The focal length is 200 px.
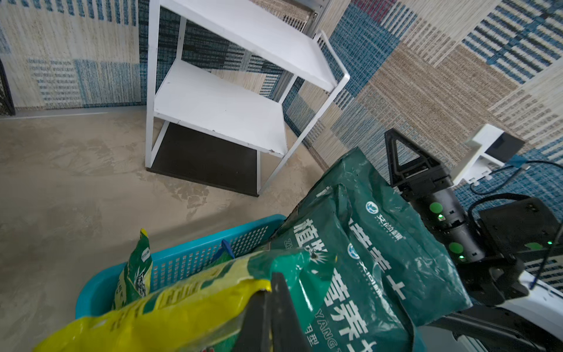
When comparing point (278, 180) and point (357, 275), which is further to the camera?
point (278, 180)

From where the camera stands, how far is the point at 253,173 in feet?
1.995

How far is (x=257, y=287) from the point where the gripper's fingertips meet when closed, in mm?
20

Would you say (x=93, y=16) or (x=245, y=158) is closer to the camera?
(x=93, y=16)

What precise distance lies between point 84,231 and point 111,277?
0.160 m

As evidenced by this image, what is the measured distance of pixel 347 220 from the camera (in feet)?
0.911

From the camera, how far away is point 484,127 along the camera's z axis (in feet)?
0.911

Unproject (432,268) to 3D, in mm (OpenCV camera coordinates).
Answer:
(202, 115, 247)

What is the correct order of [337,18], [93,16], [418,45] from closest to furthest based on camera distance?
[93,16] < [418,45] < [337,18]

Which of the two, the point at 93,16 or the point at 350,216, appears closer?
the point at 350,216

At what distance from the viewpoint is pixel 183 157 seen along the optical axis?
0.528 m

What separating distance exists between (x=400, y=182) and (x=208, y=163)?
0.454m

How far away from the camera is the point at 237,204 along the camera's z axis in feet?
1.734

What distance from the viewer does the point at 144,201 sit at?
1.414 ft

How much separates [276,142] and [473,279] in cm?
38.9

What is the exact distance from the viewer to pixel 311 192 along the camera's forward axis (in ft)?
1.176

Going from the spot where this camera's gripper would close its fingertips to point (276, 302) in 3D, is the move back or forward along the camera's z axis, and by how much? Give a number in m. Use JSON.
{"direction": "back", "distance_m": 0.022}

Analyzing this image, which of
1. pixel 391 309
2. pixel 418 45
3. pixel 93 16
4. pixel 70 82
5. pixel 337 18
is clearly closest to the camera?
pixel 391 309

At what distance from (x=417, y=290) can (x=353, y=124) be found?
0.596 meters

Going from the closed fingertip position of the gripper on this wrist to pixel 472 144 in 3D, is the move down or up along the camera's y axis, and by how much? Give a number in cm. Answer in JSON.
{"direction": "up", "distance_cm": 8.6}

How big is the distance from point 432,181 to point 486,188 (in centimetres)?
44.1

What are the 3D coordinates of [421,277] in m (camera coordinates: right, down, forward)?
(0.190, 0.127, 0.249)

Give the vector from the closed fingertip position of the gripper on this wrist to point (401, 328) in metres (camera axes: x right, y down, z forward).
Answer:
(0.147, 0.117, 0.128)

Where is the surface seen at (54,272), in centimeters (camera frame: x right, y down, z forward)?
(-34.5, 15.2, 31.1)

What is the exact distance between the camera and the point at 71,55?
0.429m

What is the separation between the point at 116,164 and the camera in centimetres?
45.1

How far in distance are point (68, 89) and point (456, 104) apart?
98.2 centimetres
